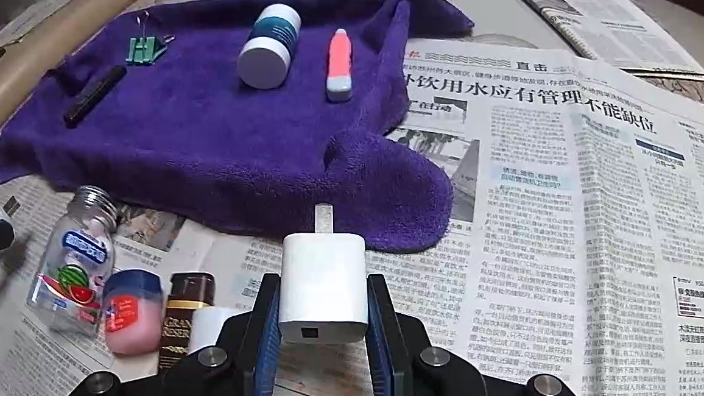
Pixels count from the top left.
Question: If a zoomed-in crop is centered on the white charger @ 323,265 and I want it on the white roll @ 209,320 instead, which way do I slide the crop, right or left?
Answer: left

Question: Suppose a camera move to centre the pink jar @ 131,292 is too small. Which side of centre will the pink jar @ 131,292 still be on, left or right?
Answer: left

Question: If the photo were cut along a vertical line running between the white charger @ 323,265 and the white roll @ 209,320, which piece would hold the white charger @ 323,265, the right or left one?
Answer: right

